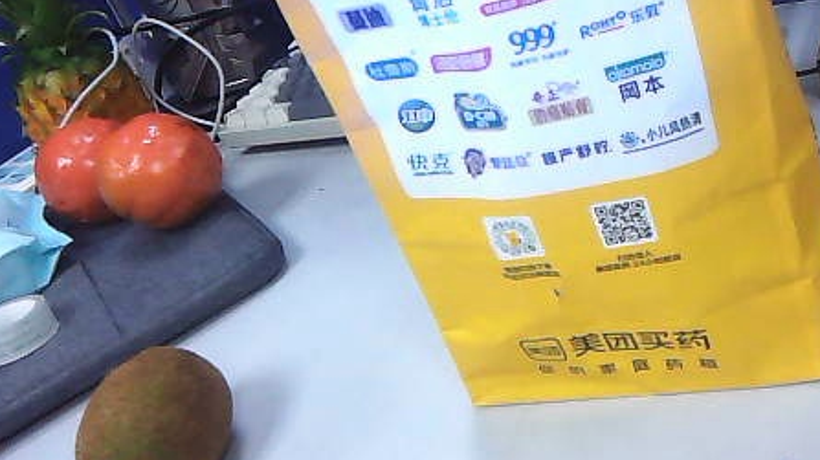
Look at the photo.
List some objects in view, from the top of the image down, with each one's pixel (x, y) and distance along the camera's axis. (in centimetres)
red tomato: [65, 164]; 59.6 cm
red tomato: [162, 171]; 53.9 cm

